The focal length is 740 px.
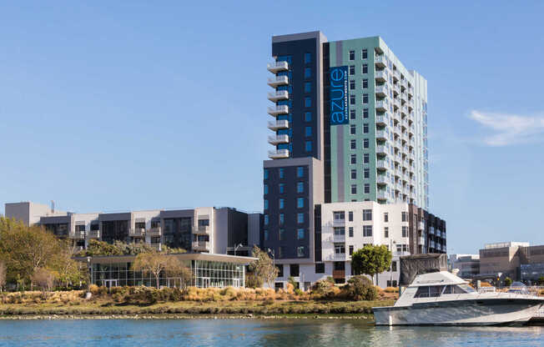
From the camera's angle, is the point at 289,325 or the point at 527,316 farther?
the point at 289,325

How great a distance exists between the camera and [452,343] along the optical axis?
172 ft

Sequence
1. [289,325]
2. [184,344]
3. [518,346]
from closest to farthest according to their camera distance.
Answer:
[518,346]
[184,344]
[289,325]

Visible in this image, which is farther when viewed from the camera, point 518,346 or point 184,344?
point 184,344

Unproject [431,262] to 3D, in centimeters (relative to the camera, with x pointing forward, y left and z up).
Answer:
(6644, -1442, -802)

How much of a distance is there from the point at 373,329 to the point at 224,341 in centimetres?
1352

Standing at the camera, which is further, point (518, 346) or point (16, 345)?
point (16, 345)

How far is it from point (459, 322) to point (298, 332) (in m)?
13.9

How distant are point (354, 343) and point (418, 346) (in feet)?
17.7

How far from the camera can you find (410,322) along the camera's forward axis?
64.8 m

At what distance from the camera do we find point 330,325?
7125 cm

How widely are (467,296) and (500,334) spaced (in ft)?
20.4

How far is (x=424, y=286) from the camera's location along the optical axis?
210ft

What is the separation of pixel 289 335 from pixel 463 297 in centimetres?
1503

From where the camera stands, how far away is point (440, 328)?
2477 inches

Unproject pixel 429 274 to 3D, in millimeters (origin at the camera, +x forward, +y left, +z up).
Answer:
(64438, -13769, -8875)

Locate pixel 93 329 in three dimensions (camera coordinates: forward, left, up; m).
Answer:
(75.62, 18.30, -15.99)

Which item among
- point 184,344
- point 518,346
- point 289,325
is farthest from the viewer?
point 289,325

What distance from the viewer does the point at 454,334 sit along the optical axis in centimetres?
5759

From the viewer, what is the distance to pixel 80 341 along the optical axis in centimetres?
6216

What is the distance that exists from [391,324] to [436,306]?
4.53m

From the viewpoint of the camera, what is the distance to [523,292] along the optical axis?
221 feet

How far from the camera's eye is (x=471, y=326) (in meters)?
62.6
